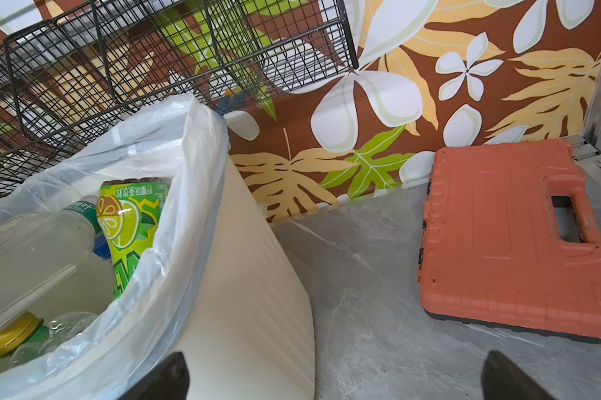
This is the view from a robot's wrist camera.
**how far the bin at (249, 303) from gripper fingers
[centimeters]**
It's 17 cm.

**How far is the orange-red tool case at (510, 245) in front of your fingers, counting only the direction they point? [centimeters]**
About 23 cm.

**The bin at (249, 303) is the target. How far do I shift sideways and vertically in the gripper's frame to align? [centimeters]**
It's 7 cm left and 9 cm down in the gripper's frame.

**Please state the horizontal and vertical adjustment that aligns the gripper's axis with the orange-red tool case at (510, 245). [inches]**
You'd move 8 in right and 4 in down.

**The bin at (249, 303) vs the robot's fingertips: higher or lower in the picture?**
The bin at (249, 303) is higher in the picture.

